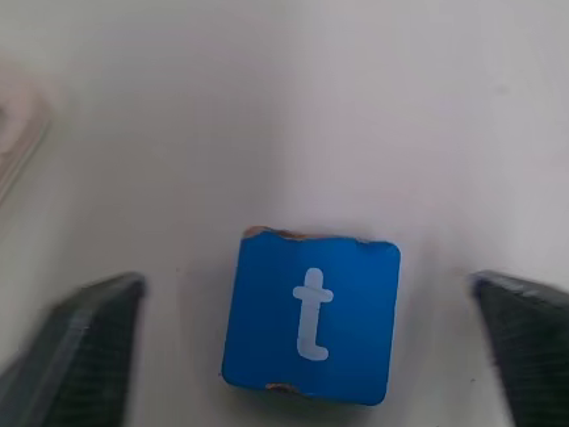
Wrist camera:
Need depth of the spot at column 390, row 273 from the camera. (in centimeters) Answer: 9.5 cm.
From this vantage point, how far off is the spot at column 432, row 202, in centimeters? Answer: 11.2 cm.
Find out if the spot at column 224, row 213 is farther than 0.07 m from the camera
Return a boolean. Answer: True
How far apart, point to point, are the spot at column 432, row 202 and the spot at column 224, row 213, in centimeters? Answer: 4.5 cm.
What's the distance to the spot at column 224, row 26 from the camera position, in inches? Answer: 4.9 in.
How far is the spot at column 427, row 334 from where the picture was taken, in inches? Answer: 4.1 in.
